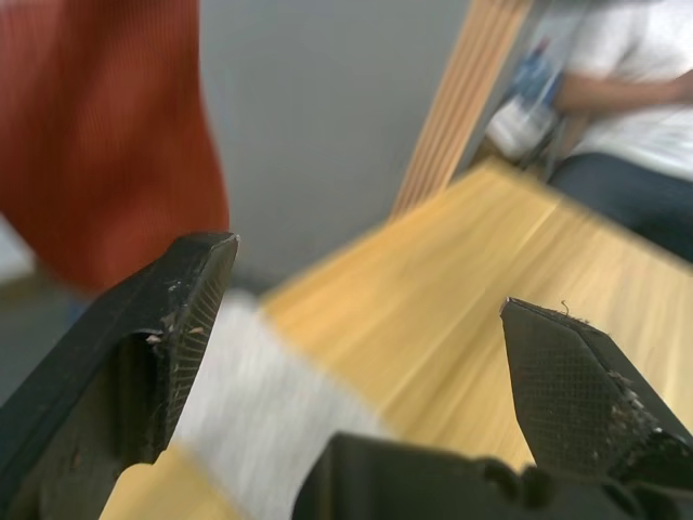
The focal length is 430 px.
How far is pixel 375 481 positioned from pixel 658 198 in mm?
1051

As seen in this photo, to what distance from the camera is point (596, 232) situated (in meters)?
0.394

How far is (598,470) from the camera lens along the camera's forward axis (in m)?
0.069

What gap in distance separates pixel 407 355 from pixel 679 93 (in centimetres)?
97.3

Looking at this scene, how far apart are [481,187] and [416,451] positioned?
1.409 feet

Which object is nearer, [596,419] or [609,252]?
[596,419]

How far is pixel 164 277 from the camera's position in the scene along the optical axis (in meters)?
0.071

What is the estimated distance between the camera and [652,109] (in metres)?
0.901

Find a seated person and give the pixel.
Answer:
(629, 96)

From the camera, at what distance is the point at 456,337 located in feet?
0.956

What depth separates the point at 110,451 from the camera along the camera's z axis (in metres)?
0.064

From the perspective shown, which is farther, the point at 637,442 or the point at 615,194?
the point at 615,194

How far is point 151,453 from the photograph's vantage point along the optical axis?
2.79 inches

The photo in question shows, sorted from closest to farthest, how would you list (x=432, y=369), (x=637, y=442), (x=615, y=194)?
(x=637, y=442) < (x=432, y=369) < (x=615, y=194)

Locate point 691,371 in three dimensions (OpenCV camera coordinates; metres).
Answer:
(0.227, 0.071, 0.276)

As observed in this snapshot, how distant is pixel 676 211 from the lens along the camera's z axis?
2.798 ft

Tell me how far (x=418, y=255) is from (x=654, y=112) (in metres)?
0.863

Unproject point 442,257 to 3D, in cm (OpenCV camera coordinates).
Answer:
(8.4, -0.3, 36.7)
